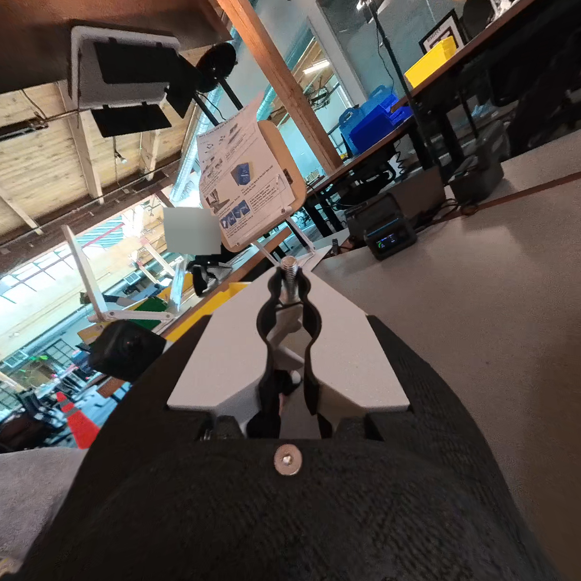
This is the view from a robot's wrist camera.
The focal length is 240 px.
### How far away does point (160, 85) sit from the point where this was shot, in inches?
The depth of point (160, 85) is 29.5 inches.

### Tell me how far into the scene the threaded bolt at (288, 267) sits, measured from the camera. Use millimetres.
Relative to the camera, the threaded bolt at (288, 267) sits at a depth of 135 millimetres.

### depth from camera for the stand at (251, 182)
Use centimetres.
The depth of the stand at (251, 182) is 66.8 centimetres.

